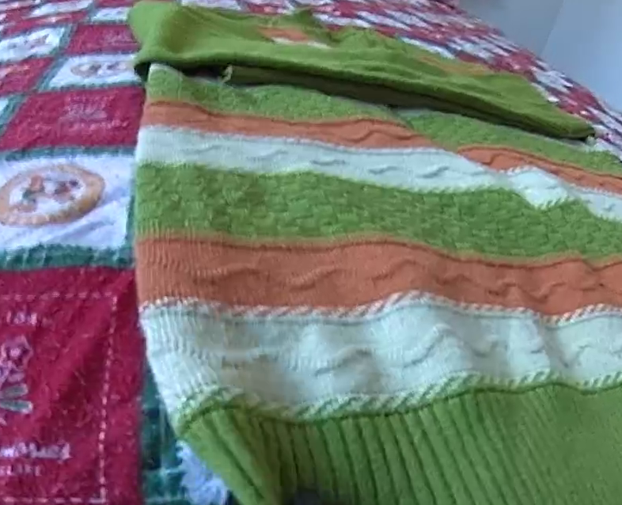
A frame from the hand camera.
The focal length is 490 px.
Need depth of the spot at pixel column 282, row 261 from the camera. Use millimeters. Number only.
176
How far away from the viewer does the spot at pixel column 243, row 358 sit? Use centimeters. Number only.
13.8
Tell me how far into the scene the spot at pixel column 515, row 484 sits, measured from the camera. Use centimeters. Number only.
12.7
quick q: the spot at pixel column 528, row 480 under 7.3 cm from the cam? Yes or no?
no
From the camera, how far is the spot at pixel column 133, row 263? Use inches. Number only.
6.6
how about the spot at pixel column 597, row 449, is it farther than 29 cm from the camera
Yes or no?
no
